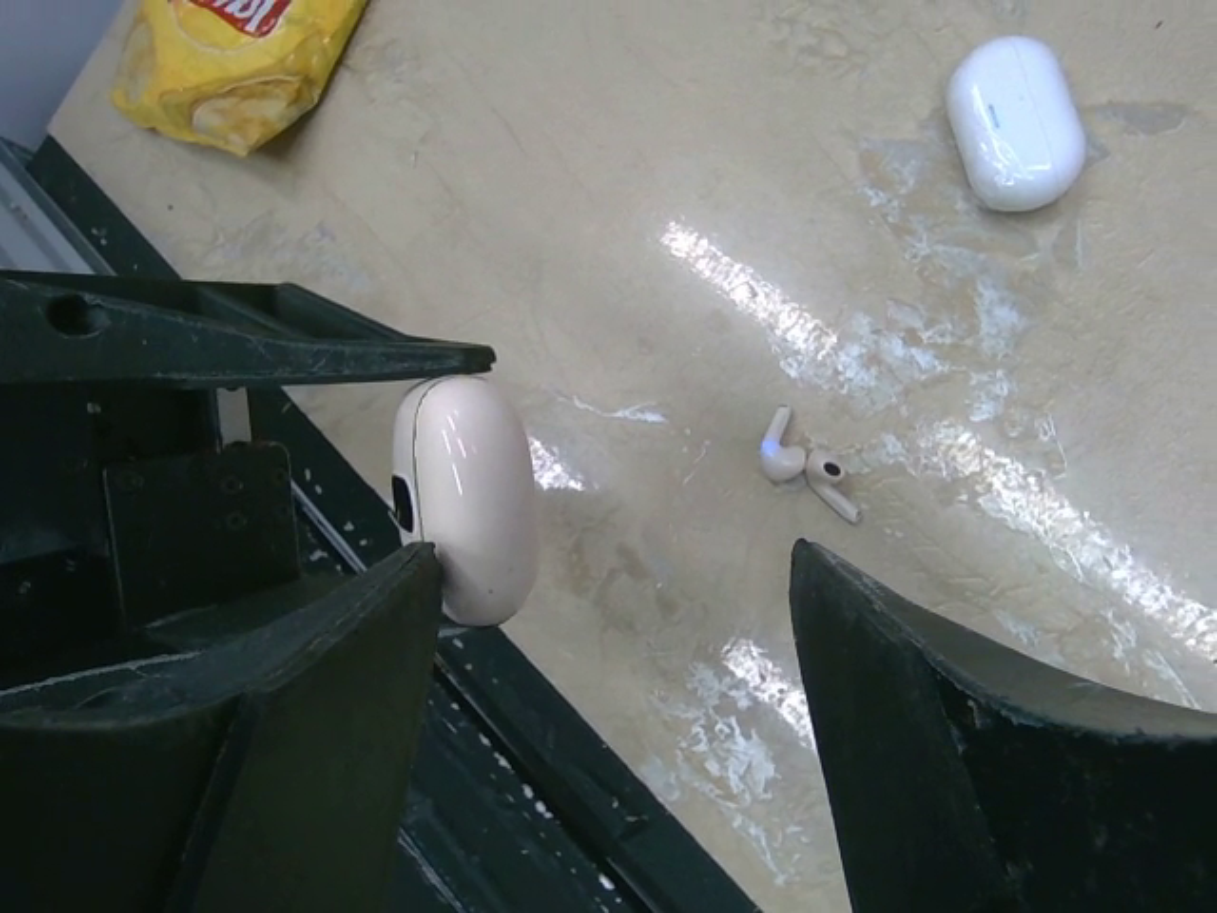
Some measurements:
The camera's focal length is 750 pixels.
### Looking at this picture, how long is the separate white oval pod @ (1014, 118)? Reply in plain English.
Measured along its longest side, the separate white oval pod @ (1014, 118) is about 6.5 cm.

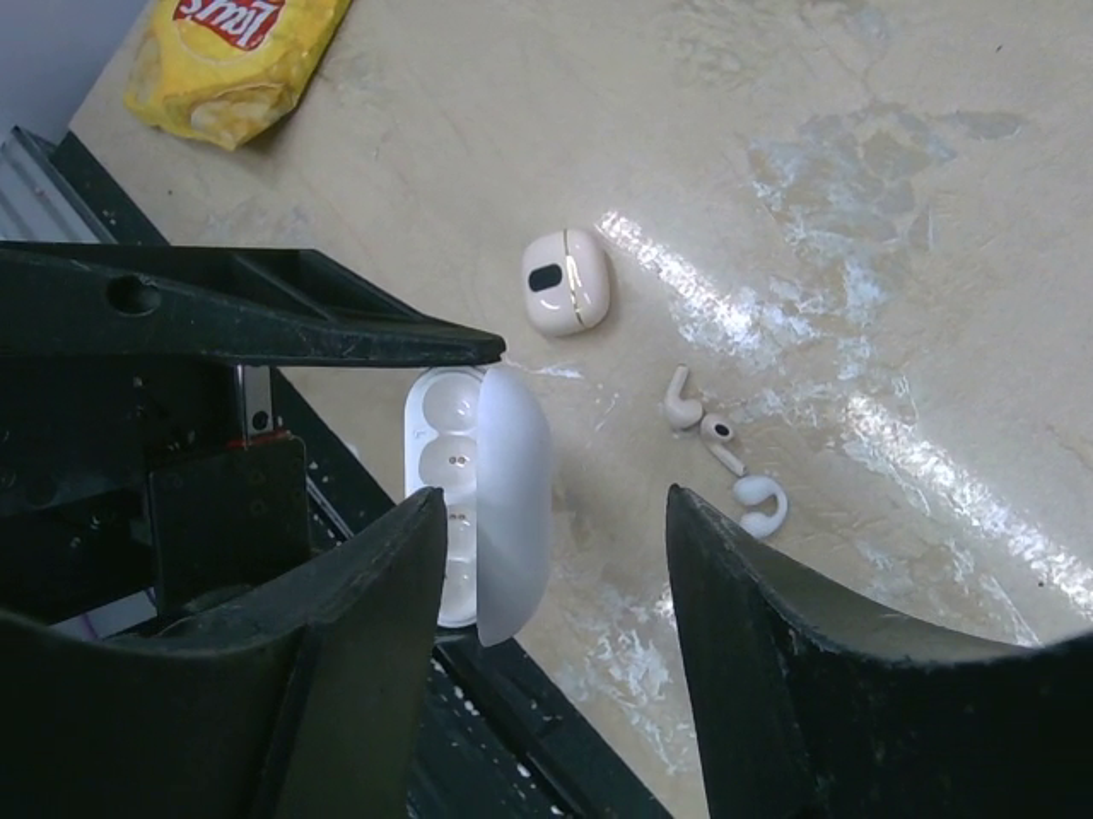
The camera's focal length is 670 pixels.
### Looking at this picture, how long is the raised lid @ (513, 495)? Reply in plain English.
Measured along its longest side, the raised lid @ (513, 495) is about 6.3 cm.

